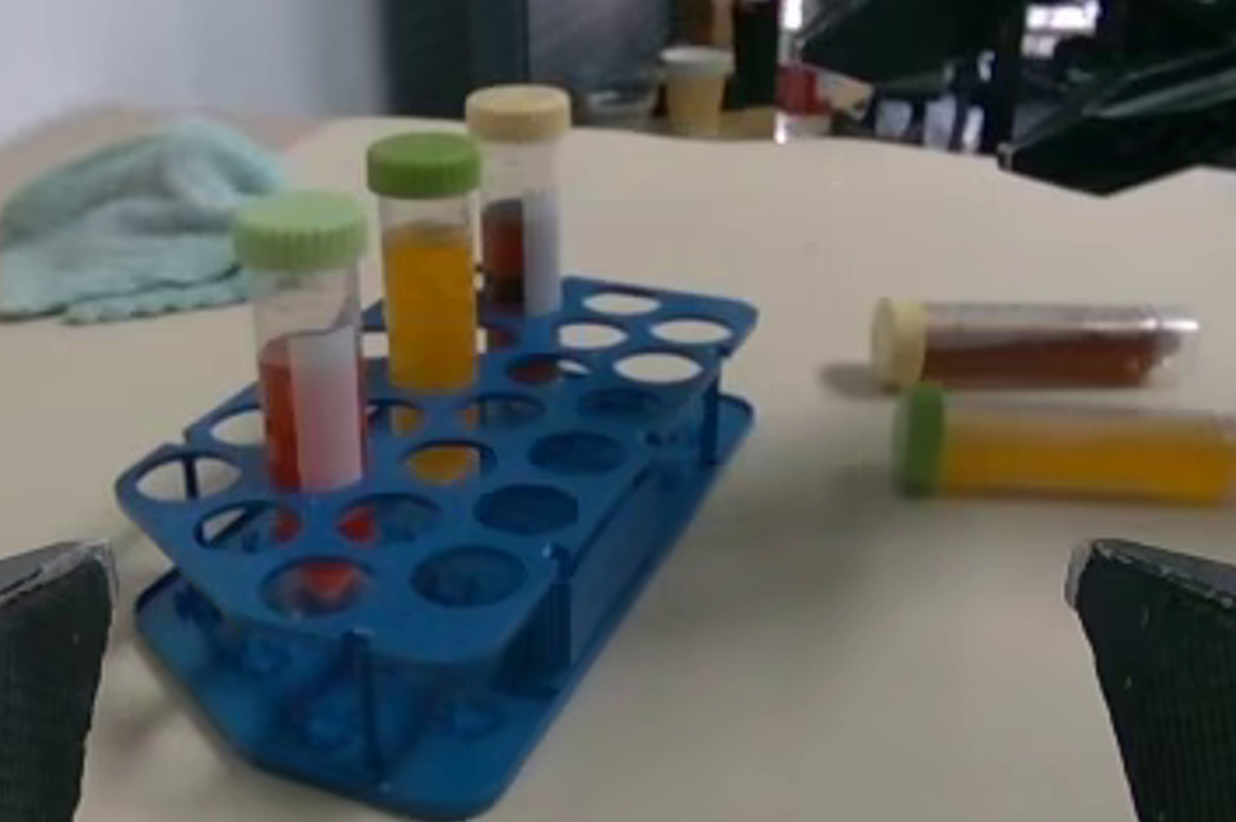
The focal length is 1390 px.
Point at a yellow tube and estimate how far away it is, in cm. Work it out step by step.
Location: (950, 445)
Edges: (1080, 495), (1084, 407)
Size in the image = √((1084 - 1080)² + (495 - 407)²) = 88 px
Real size ≈ 2.9 cm
Depth = focal length · real size / size in the image = 1390 · 2.9 / 88 = 45.8 cm
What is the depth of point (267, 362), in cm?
35.4
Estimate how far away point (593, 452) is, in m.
0.393
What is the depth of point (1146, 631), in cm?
9.1
